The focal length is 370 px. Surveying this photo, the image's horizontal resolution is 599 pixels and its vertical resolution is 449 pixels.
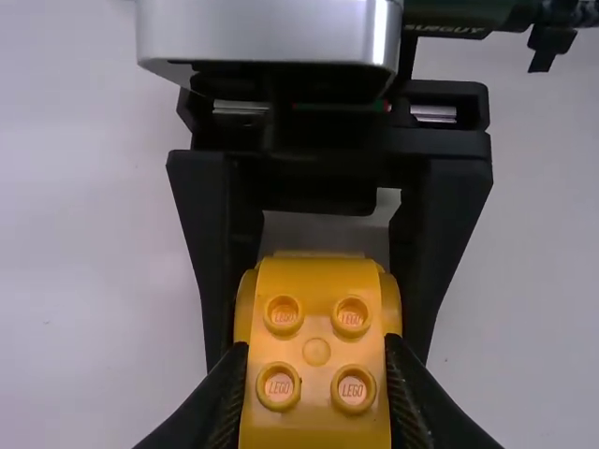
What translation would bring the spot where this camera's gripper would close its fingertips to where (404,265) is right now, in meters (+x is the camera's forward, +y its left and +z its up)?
(0.023, -0.031, 0.023)

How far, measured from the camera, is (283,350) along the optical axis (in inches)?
3.31

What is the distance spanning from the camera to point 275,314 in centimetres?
8.9

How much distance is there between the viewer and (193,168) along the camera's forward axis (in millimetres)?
105

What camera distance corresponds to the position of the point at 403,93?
112mm

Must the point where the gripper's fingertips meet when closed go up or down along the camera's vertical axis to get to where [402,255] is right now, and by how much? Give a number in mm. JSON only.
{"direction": "up", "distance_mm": 25}

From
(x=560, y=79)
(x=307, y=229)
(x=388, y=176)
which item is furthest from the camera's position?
(x=560, y=79)

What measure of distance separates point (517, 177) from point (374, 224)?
8.7cm

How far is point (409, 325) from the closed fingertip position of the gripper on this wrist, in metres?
0.03

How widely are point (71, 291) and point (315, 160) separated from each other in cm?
12.5

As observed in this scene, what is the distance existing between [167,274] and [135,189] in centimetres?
5.9

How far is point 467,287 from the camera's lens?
0.16 metres

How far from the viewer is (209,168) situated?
0.10m

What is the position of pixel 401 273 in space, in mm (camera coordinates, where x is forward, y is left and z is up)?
(120, -31, -15)

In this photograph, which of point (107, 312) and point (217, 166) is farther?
point (107, 312)

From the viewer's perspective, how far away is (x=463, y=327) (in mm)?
147

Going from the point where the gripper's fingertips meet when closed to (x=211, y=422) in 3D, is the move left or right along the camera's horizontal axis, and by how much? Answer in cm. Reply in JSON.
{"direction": "left", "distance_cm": 1.7}

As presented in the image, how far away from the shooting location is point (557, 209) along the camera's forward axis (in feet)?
0.60

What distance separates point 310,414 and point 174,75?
7.7 cm

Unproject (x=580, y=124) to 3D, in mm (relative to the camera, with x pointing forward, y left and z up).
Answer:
(222, -168, 63)

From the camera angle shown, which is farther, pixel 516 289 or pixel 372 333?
pixel 516 289

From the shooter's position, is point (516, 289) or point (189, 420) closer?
point (189, 420)

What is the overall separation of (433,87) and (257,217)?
0.247 feet

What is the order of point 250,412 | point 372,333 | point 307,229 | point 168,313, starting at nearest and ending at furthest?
point 250,412, point 372,333, point 168,313, point 307,229

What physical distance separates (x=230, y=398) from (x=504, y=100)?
0.25 metres

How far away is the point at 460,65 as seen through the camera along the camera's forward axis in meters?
0.26

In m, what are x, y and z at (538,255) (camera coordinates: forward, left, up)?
(0.167, -0.106, -0.013)
